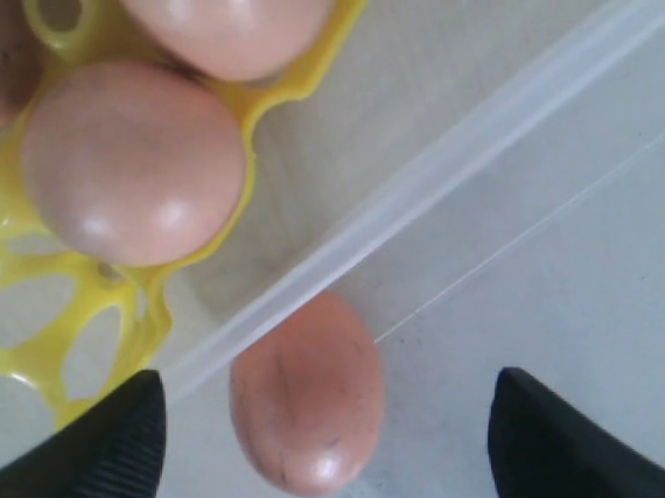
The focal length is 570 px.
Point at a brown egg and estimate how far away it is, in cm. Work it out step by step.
Pixel: (306, 385)
Opposite edges: (246, 455), (378, 354)
Size in the image = sqrt((378 - 246)^2 + (455 - 354)^2) = 166 px
Real size: about 4.2 cm
Depth = focal length * real size / size in the image = 570 * 4.2 / 166 = 14.4 cm
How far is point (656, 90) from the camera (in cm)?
15.8
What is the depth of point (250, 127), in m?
0.134
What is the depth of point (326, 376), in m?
0.139
